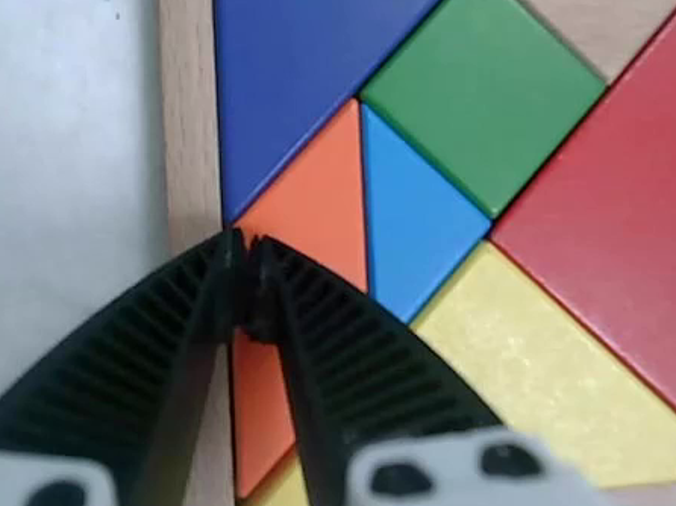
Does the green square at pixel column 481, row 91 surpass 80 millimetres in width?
no
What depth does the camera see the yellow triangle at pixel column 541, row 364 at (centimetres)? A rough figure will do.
13 centimetres
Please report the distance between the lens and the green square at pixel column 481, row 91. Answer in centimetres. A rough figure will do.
13 centimetres
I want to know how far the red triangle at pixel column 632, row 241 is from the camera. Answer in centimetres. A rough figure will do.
13 centimetres
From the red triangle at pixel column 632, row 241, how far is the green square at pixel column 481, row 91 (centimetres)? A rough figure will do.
4 centimetres
